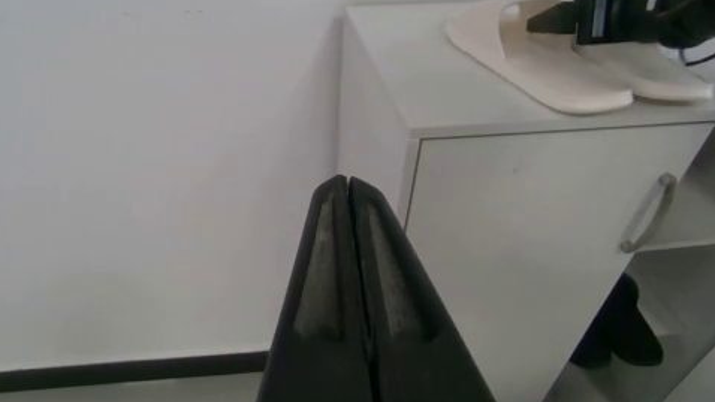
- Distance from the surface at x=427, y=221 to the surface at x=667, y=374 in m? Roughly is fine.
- Around 0.62m, point to point.
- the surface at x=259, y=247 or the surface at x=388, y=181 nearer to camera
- The closer one is the surface at x=388, y=181.
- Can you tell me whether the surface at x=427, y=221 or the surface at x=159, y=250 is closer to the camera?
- The nearer one is the surface at x=427, y=221.
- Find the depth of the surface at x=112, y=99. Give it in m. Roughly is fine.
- Depth: 0.59m.
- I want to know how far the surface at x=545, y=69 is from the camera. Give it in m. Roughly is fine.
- About 0.48m.
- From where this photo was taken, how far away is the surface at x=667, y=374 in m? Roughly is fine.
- Depth: 0.82m.
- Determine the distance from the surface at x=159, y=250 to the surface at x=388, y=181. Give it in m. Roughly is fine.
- About 0.48m apart.
